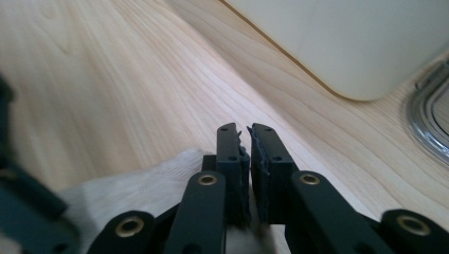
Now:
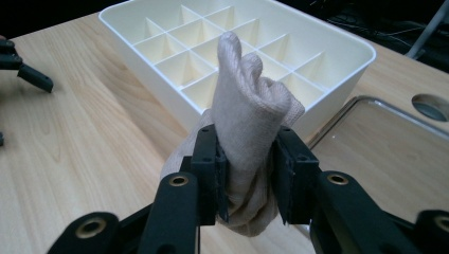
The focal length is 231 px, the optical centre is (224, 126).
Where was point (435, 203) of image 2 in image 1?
out of view
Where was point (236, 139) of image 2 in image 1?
moved
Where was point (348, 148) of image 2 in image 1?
out of view
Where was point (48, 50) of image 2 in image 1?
out of view
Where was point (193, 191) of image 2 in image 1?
on the gripper
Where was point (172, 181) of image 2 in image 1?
on the gripper
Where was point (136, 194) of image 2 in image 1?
[191, 106]
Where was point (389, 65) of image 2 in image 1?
out of view
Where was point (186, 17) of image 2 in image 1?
out of view
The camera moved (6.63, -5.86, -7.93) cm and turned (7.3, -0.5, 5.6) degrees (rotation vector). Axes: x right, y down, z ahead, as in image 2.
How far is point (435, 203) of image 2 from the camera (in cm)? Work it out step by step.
Same point in image 1: out of view, so can't triangulate
Depth ≈ 21.2 cm
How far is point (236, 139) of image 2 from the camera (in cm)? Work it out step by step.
Same point in image 1: it moved, so can't triangulate
Depth ≈ 7.9 cm
